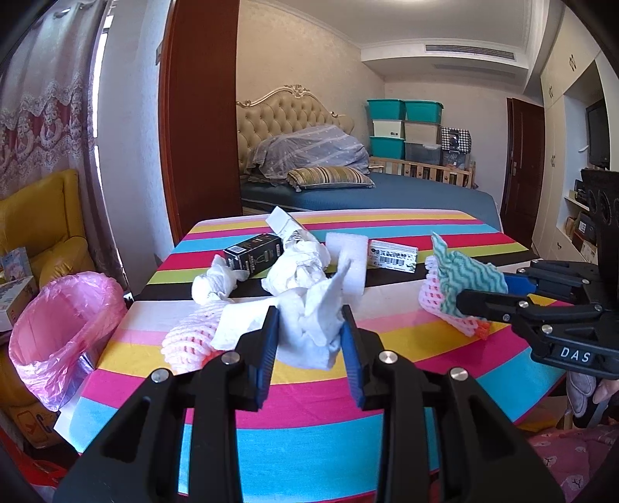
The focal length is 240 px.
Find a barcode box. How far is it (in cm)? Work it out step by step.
Location: (393, 255)
Endpoints: (390, 269), (394, 243)
Apparent size = sqrt((394 - 390)^2 + (269 - 243)^2) = 26 px
Actual size ≈ 3.9 cm
Depth = focal length * actual size / apparent size = 240 * 3.9 / 26 = 36.0 cm
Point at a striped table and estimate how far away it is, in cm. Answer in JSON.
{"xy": [310, 445], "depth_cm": 13.0}
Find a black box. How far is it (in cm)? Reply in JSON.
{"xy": [253, 254], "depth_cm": 33.1}
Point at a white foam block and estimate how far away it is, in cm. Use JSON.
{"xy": [348, 252], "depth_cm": 29.0}
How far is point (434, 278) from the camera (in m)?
0.231
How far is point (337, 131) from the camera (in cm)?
216.4
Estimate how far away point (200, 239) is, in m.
0.477
